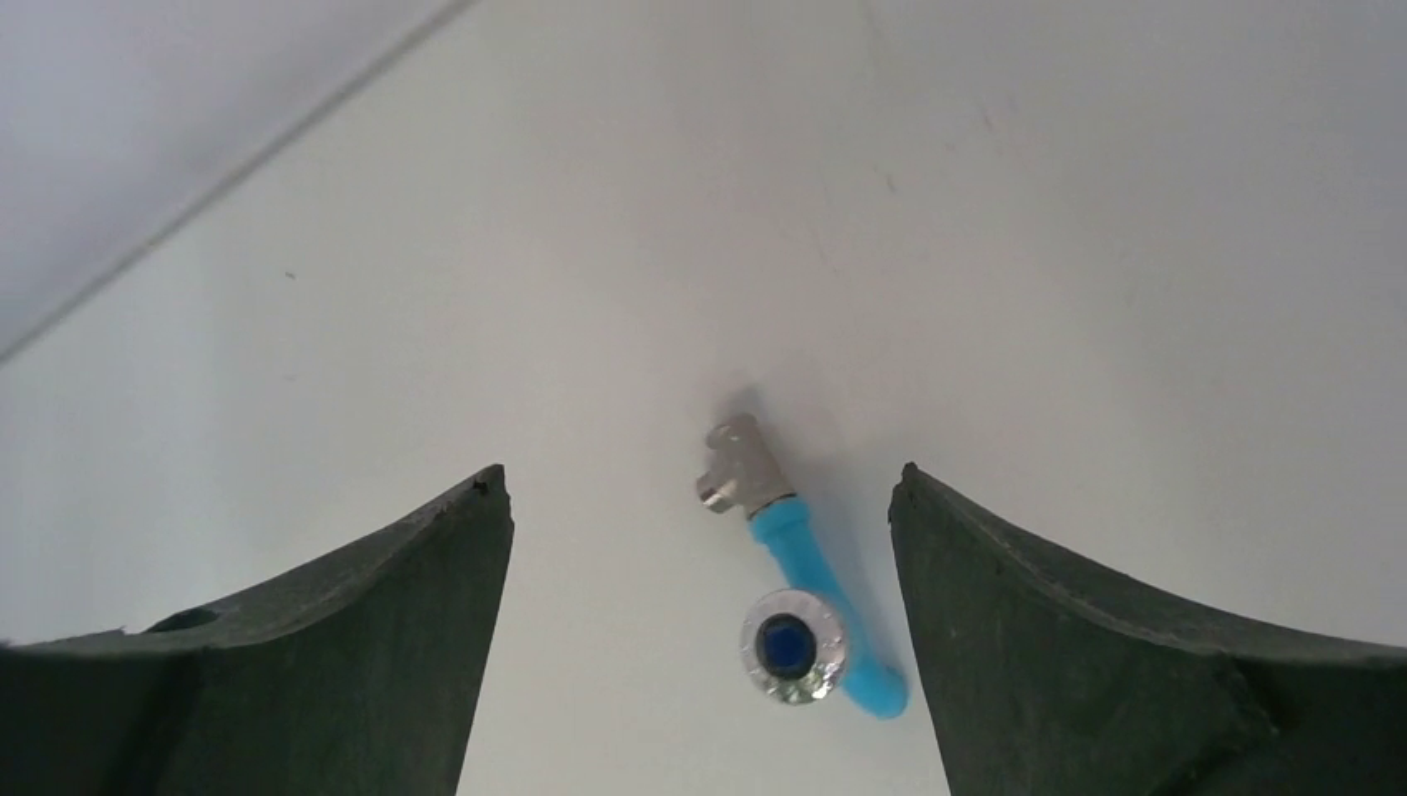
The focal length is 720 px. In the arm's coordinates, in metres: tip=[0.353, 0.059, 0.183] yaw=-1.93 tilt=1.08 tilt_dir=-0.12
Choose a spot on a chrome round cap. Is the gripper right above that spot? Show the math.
Chrome round cap: at (793, 629)
Going straight down, the gripper lands at: (875, 489)
Offset right in the image: about -0.016 m
Offset up in the image: about -0.050 m
Image right, in the arm's axes = (cos(yaw), sin(yaw)) = (cos(-1.93), sin(-1.93)) = (-0.352, -0.936)
Image up, in the arm's axes = (-sin(yaw), cos(yaw)) = (0.936, -0.352)
Move = offset right * image right + offset up * image up = -0.016 * (-0.352, -0.936) + (-0.050) * (0.936, -0.352) = (-0.041, 0.033) m
Goal = tip + move = (0.353, 0.059) + (-0.041, 0.033) = (0.312, 0.092) m
Distance to move = sqrt((-0.041)^2 + 0.033^2) = 0.053 m
Lined up (within 0.02 m)? 0.053 >= 0.02, so no
